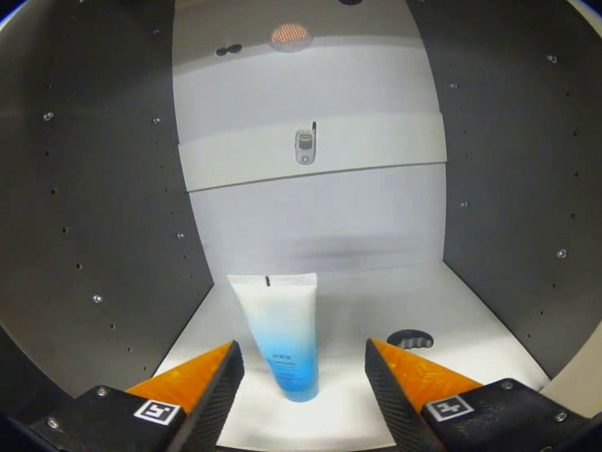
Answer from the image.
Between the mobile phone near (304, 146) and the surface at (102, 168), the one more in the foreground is the surface at (102, 168).
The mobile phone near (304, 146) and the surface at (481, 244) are 10 inches apart.
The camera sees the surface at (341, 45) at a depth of 11 inches.
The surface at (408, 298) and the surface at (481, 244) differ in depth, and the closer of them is the surface at (481, 244).
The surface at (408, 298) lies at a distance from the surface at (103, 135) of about 15 inches.
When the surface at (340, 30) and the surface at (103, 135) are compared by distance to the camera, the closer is the surface at (103, 135).
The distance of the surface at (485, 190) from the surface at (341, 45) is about 11 inches.
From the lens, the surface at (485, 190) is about 9 inches away.
